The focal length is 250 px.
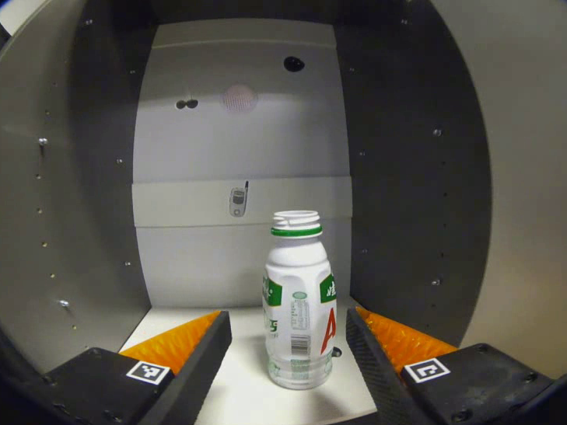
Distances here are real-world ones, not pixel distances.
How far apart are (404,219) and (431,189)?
0.061m

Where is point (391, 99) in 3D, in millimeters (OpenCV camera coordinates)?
(131, -152, 251)

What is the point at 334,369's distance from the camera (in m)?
0.218

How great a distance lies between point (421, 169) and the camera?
222mm

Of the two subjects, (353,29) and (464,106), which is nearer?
(464,106)

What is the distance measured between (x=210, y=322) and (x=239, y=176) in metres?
0.269

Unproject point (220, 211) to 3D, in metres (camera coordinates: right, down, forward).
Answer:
(-0.093, -0.001, 0.358)

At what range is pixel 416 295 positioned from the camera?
23.6cm

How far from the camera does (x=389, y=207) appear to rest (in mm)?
291

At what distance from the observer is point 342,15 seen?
1.004ft

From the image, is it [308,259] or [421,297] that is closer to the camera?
[308,259]

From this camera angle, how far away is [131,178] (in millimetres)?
326

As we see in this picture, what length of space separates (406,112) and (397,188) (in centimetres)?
10.1

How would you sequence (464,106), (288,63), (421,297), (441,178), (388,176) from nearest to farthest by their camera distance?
1. (464,106)
2. (441,178)
3. (421,297)
4. (388,176)
5. (288,63)

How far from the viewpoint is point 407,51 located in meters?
0.192

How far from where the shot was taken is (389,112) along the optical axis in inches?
10.29

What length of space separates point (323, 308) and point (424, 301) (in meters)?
0.130

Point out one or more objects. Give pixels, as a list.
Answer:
- pale cabinet shelf (249, 395)
